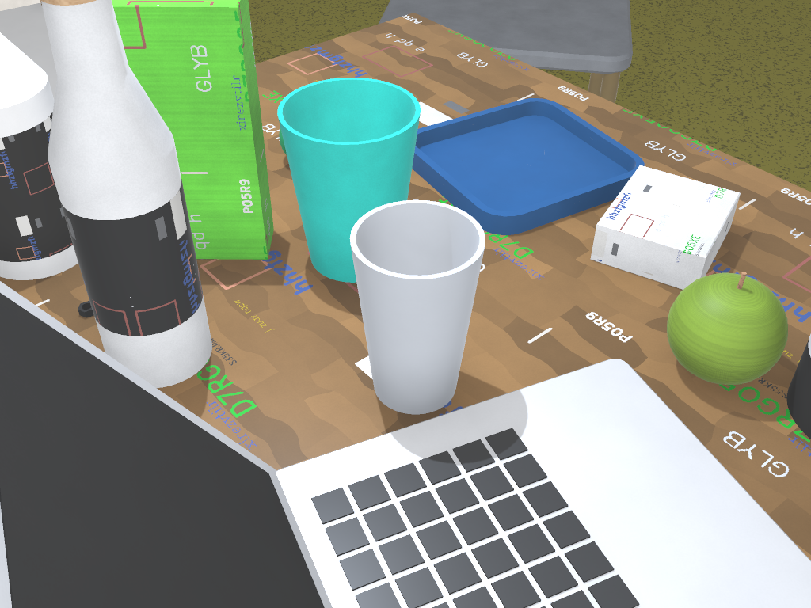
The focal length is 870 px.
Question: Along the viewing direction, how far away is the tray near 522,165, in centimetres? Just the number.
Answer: 67.5

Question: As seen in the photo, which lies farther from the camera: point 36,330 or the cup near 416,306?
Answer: cup near 416,306

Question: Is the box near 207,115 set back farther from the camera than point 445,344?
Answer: Yes.

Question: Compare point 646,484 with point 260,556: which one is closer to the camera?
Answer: point 260,556

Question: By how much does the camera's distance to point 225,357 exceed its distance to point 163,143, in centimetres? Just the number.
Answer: 9.3

